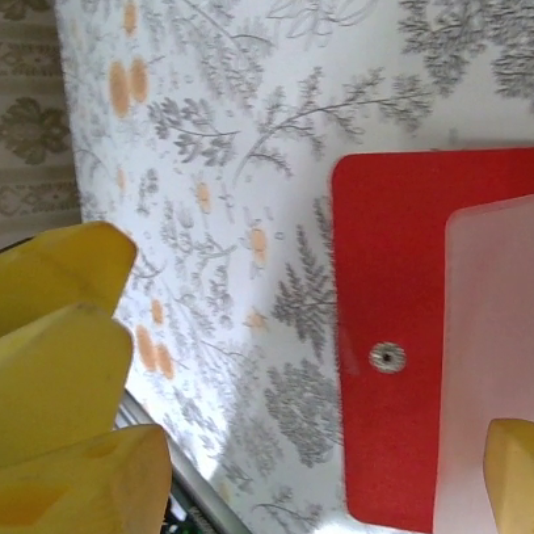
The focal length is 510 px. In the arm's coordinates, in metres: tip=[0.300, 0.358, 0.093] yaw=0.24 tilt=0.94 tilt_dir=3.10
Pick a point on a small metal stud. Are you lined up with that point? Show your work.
Small metal stud: at (389, 360)
Spot straight below the gripper: (471, 379)
Gap right in the image ≈ -0.023 m
Gap up in the image ≈ -0.002 m
Image right, in the arm's axes = (cos(yaw), sin(yaw)) = (cos(0.24), sin(0.24)) = (0.971, 0.238)
Image up, in the arm's axes = (-sin(yaw), cos(yaw)) = (-0.238, 0.971)
Move = gap right × image right + gap up × image up = -0.023 × (0.971, 0.238) + (-0.002) × (-0.238, 0.971) = (-0.022, -0.007) m
Goal = tip + move = (0.300, 0.358) + (-0.022, -0.007) = (0.278, 0.351) m
Length of the move = √((-0.022)² + (-0.007)²) = 0.023 m
Lined up (within 0.02 m)? 0.023 ≥ 0.02, so no
